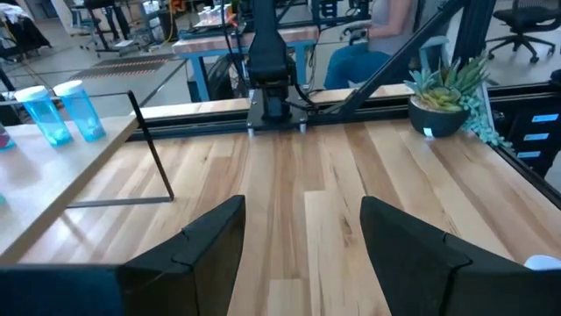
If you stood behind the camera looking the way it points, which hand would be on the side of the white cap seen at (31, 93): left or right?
left
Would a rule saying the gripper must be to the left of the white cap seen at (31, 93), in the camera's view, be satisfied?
no
